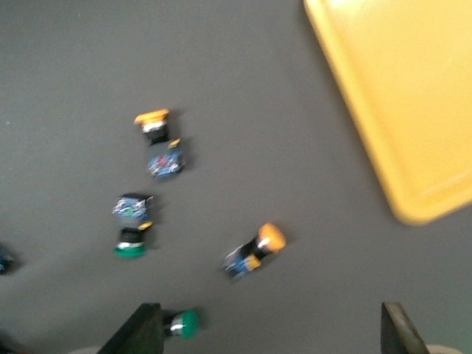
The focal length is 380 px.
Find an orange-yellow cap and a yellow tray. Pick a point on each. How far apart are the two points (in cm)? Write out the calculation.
Orange-yellow cap: pixel (272, 240), depth ≈ 48.3 cm
Yellow tray: pixel (453, 52), depth ≈ 45.9 cm
Gap across the image ≈ 32.4 cm
Depth gap = 48.3 − 45.9 = 2.4 cm
Straight-line distance = √(gap across the image² + depth gap²) = √(32.4² + 2.4²) = 32.5 cm
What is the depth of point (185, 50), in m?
0.461
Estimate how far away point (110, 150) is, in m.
0.486
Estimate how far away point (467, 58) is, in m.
0.460
